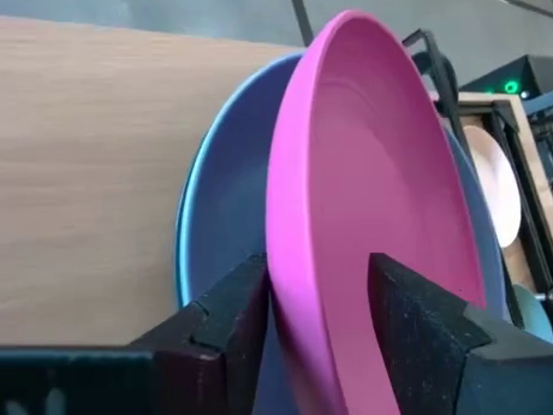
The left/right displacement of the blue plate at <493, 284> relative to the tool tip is 11 centimetres to the right.
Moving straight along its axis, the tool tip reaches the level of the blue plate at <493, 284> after 11 centimetres.
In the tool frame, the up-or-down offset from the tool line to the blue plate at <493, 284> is 7 centimetres down.
